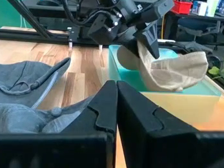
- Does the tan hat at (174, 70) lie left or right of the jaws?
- Right
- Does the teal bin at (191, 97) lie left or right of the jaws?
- Right
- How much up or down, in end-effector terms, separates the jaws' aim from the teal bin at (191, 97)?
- 13.7cm down
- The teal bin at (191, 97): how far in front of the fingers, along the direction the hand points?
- 20.7cm
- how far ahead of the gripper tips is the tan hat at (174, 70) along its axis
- 24.7cm
